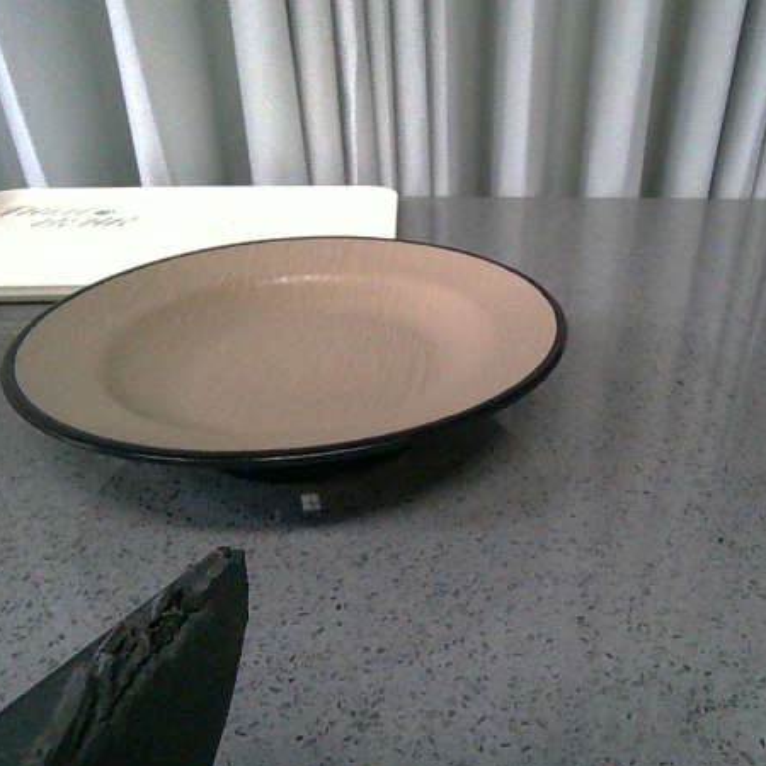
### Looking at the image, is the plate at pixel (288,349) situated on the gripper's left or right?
That's left.

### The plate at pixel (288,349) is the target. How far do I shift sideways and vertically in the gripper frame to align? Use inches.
Move the gripper 3.5 inches left and 2.6 inches down.

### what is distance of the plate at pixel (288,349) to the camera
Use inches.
I'd say 12.8 inches.

